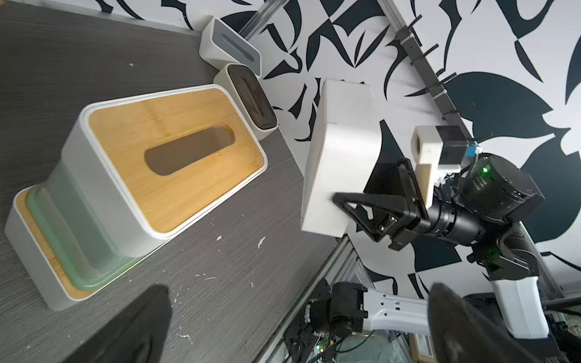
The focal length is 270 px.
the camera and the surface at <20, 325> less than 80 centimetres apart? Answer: yes
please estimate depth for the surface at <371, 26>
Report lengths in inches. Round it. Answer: Roughly 28 inches.
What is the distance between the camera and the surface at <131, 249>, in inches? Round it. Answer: 9 inches or so.
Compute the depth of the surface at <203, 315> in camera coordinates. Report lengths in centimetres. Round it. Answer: The surface at <203, 315> sits about 49 centimetres away.
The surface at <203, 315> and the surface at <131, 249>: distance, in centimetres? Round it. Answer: That's roughly 29 centimetres.
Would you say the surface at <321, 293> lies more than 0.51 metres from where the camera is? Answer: yes
